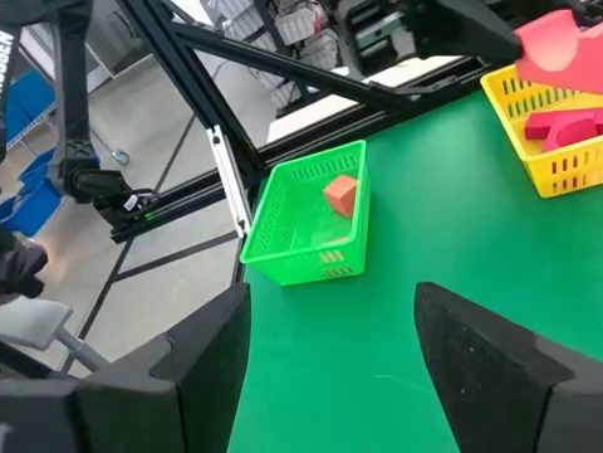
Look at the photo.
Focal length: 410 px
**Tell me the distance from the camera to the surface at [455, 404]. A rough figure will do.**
around 8 cm

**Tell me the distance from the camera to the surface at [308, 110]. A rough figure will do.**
around 70 cm

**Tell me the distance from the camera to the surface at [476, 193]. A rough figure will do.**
around 38 cm

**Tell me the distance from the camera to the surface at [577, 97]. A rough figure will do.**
around 39 cm

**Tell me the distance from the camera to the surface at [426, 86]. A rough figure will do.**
around 53 cm

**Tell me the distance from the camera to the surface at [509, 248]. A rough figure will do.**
around 32 cm

